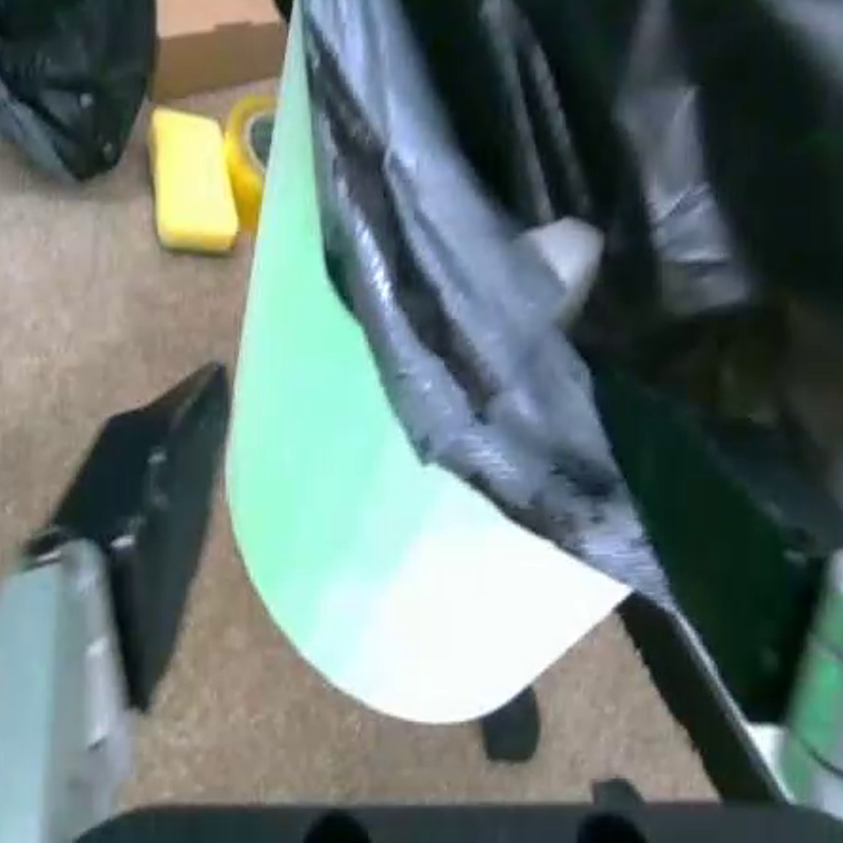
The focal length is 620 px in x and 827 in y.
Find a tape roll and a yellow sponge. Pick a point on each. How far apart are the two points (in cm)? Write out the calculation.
Tape roll: at (249, 126), depth ≈ 60.5 cm
Yellow sponge: at (194, 202), depth ≈ 55.3 cm
Gap in the image plane ≈ 7.9 cm
Depth gap = 60.5 − 55.3 = 5.2 cm
Distance = √(gap in the image plane² + depth gap²) = √(7.9² + 5.2²) = 9.5 cm
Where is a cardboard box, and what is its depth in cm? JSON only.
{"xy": [221, 25], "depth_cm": 62.9}
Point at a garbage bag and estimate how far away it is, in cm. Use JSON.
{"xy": [31, 27], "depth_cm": 46.0}
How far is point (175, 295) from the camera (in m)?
0.53
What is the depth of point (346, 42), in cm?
12.5
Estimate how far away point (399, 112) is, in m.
0.12
